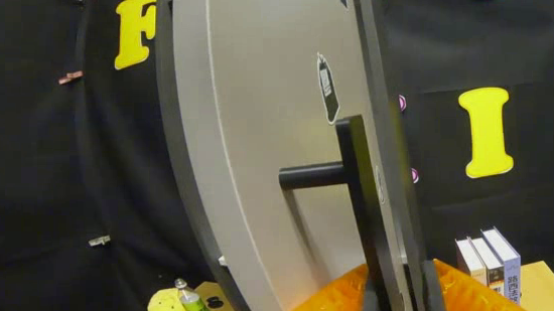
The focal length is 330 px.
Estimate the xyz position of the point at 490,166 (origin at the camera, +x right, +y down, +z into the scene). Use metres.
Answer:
(0.606, 0.049, 0.811)

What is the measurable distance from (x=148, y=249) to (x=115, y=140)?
437 mm

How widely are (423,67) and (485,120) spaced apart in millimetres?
253

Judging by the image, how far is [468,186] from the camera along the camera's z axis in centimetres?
84.3

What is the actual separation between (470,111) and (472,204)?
32.9 cm

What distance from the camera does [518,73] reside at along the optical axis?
730mm

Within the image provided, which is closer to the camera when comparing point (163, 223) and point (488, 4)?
point (488, 4)

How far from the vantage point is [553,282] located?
0.554 meters

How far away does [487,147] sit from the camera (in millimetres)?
805

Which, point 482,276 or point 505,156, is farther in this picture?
point 505,156

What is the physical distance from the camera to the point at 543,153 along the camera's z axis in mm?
739

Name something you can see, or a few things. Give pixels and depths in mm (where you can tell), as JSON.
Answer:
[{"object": "table", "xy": [553, 297], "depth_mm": 506}, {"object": "small green bottle", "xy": [196, 308], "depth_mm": 744}, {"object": "cabinet door", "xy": [271, 81]}, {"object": "black handle", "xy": [362, 201]}]

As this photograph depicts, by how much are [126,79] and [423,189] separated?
107.0 centimetres

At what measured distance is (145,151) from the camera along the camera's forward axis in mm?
1061

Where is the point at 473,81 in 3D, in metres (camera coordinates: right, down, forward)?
(0.544, -0.241, 0.783)

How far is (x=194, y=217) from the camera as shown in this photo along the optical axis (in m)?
0.554

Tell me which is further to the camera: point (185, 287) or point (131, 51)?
point (131, 51)

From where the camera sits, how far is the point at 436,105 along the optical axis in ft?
2.732
